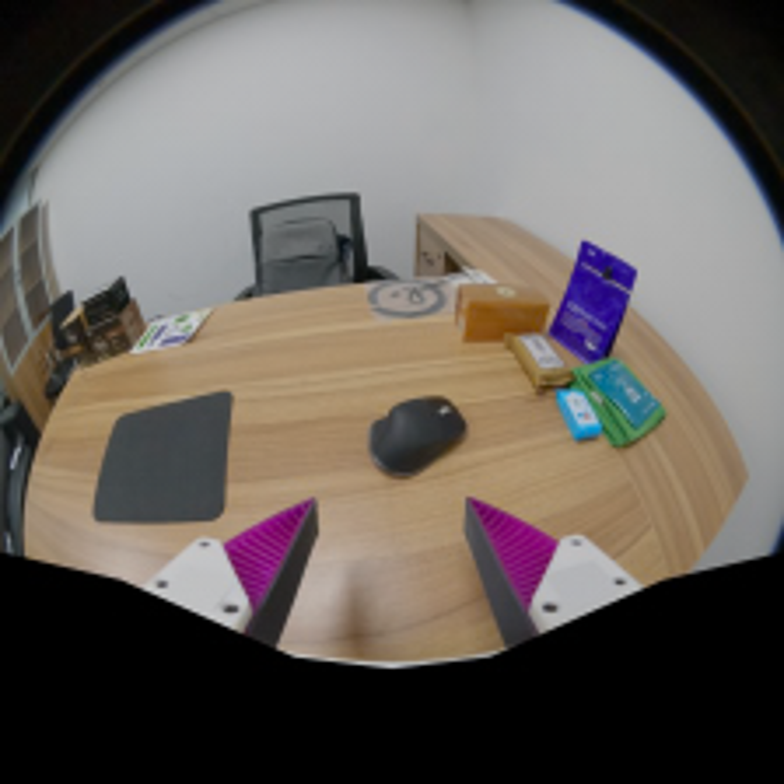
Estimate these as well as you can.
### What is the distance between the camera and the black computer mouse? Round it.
Around 32 centimetres.

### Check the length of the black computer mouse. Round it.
Around 11 centimetres.

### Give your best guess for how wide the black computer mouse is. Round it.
Around 7 centimetres.

